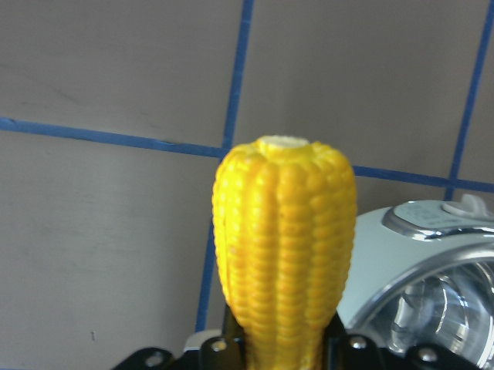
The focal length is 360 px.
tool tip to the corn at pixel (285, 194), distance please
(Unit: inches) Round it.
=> 3
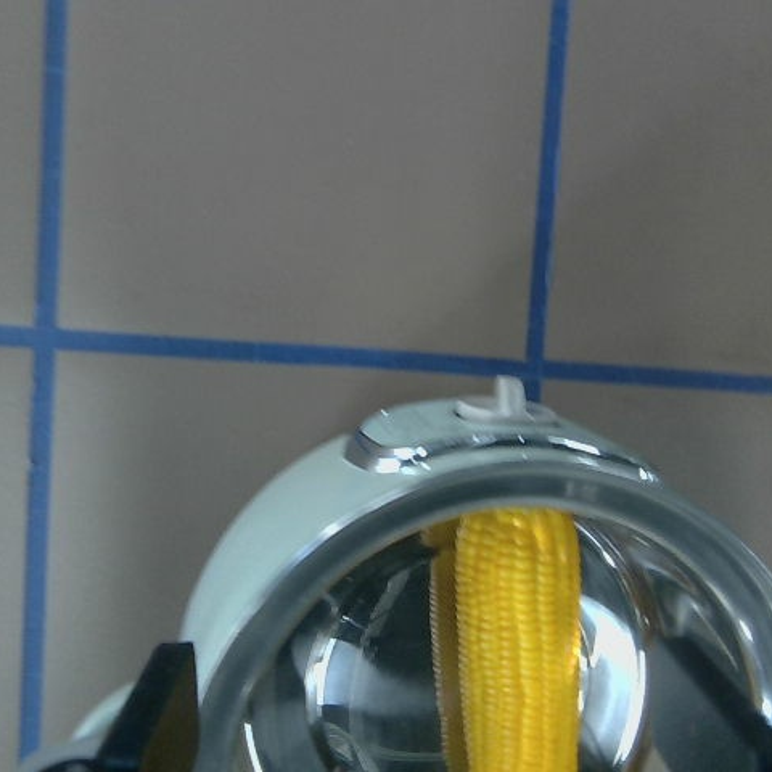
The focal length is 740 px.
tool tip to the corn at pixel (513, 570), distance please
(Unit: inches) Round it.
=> 6
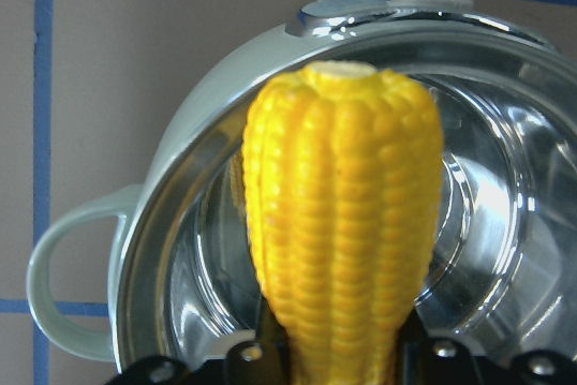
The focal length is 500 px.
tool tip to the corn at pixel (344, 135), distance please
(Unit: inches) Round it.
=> 3
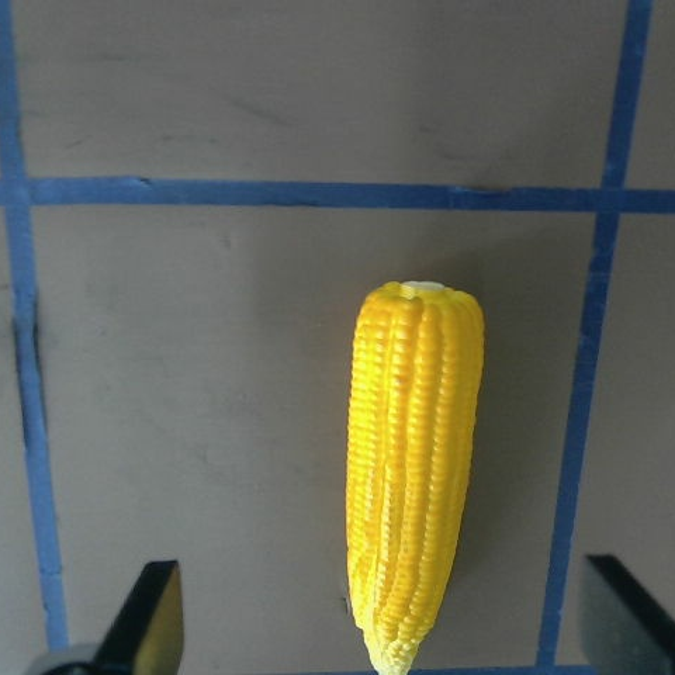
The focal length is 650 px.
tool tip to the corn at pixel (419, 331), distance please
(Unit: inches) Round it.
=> 4
